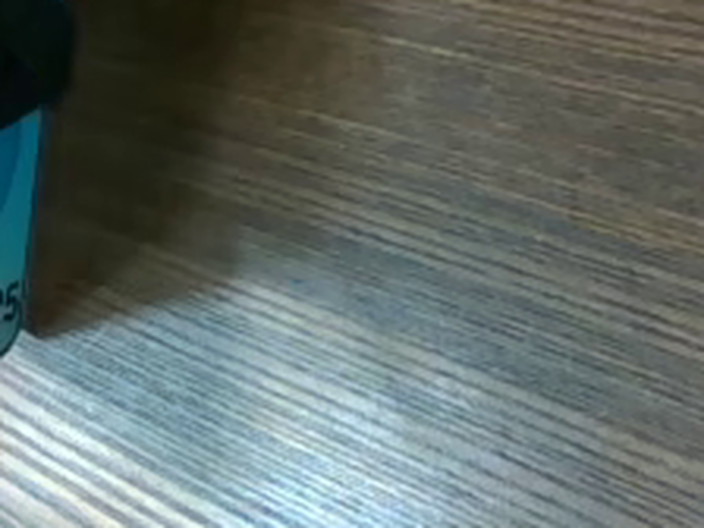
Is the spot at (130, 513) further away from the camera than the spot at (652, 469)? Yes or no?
Yes
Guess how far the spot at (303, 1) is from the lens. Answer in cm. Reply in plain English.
Around 17.2 cm.
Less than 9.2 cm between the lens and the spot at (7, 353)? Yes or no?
No
